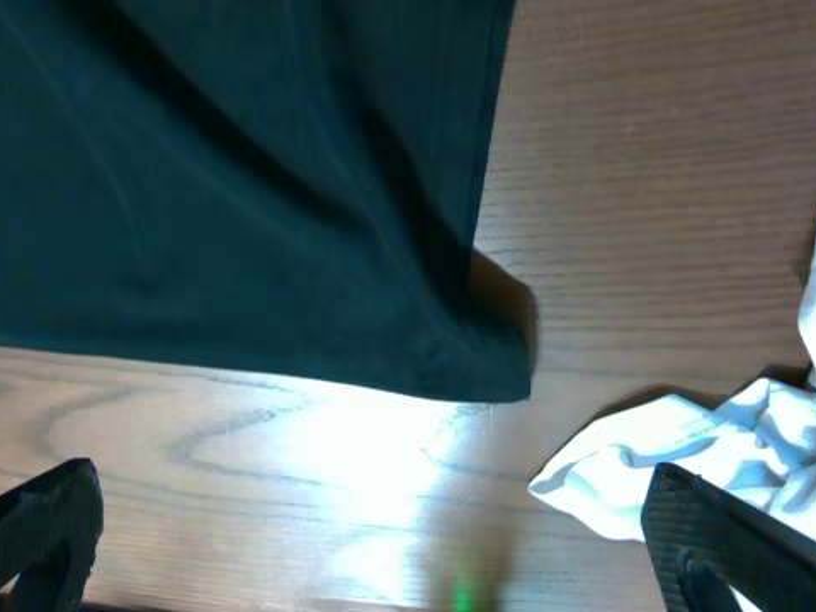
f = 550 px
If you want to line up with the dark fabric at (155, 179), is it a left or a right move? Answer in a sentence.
From the hand's current position, the dark fabric at (155, 179) is to the left.
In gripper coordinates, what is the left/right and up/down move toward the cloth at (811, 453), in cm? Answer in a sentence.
To center the cloth at (811, 453) on the tool axis, the gripper moves 18.2 cm to the right and 7.9 cm down.
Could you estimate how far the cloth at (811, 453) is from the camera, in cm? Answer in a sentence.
The estimated depth of the cloth at (811, 453) from the camera is 22.6 cm.
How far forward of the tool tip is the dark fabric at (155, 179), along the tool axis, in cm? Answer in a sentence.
In the pointing direction, the distance still to close between the jaws and the dark fabric at (155, 179) is 17.2 cm.
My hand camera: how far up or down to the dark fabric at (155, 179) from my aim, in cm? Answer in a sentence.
From the hand camera's perspective, the dark fabric at (155, 179) is offset from the gripper centerline by 2.0 cm up.
